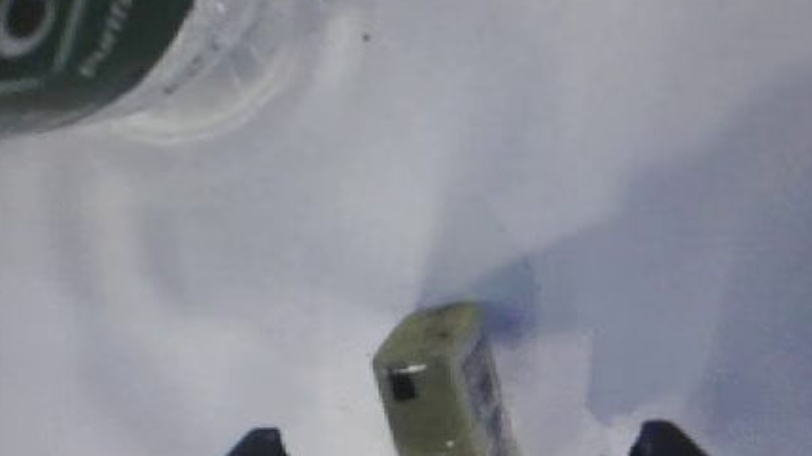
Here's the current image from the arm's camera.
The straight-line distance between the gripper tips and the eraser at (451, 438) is 5 mm.
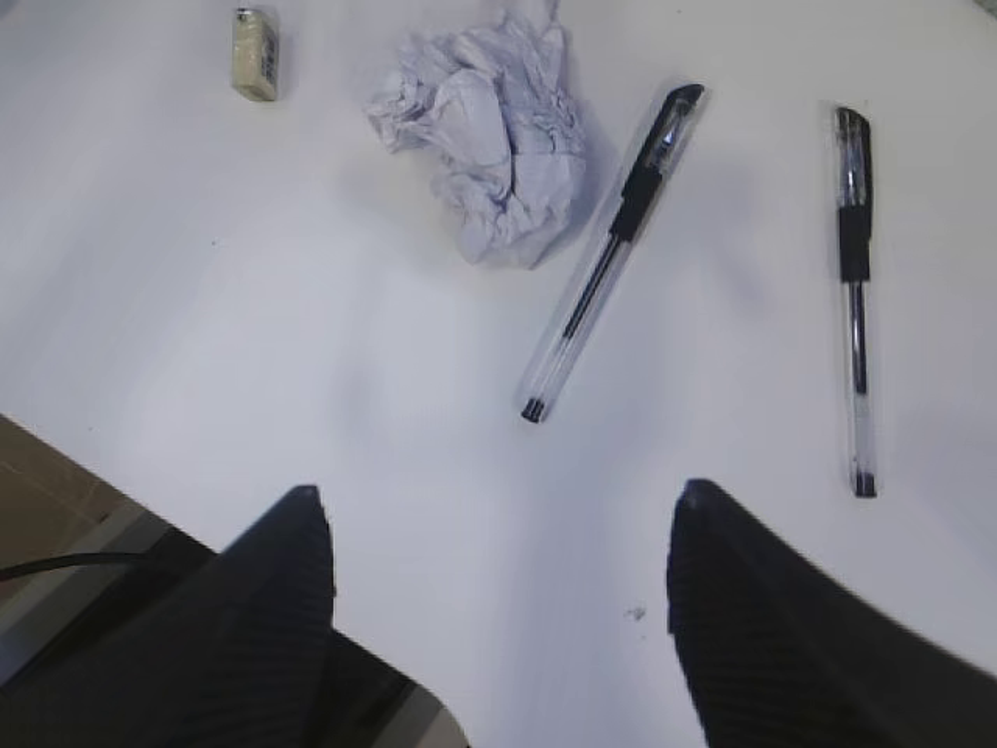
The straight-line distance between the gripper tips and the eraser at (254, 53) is 263 mm.
